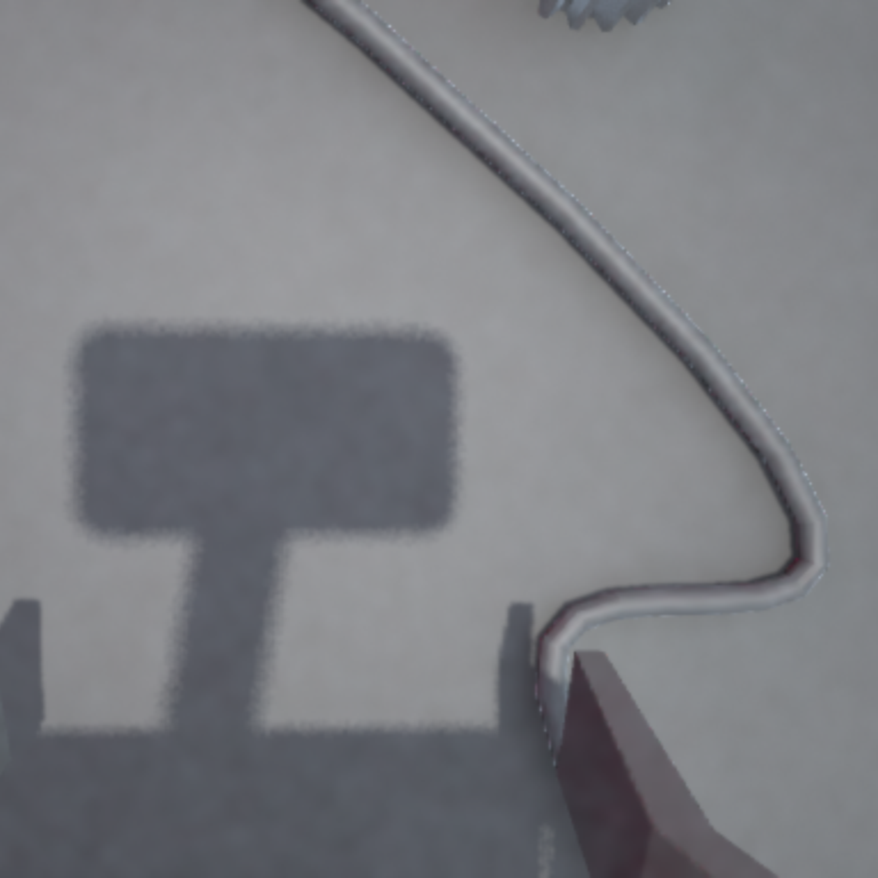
The surface at 3,783: offset from the fingertips, in the hand frame? No need to be exact.
2in left, 1in down, 0in forward.
Determine whether the gripper is lined up with the surface at 190,865 to a tolerance of 1in. Return a boolean.
False
